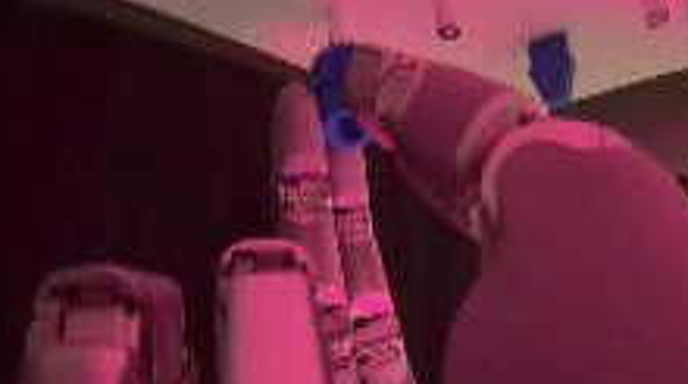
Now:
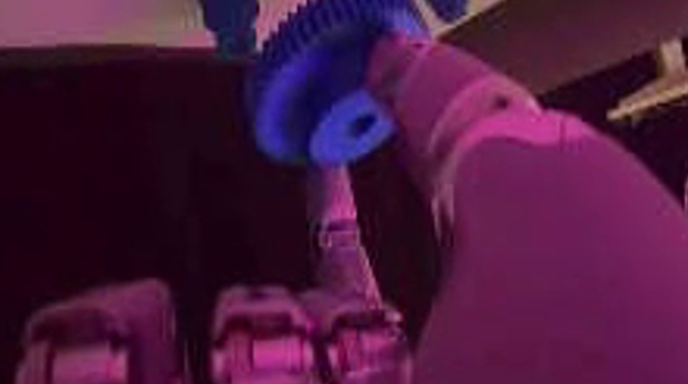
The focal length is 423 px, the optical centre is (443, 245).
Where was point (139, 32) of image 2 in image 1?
[243, 30]
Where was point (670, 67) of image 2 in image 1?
out of view
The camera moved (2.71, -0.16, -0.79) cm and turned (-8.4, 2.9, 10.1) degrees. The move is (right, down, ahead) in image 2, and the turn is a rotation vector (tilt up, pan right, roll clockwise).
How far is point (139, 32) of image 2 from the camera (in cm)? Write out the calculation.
In image 1: (243, 30)
Lens distortion: too large to triangulate
Depth: about 13.4 cm
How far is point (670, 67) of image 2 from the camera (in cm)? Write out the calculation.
In image 1: out of view, so can't triangulate
Depth: about 130.8 cm
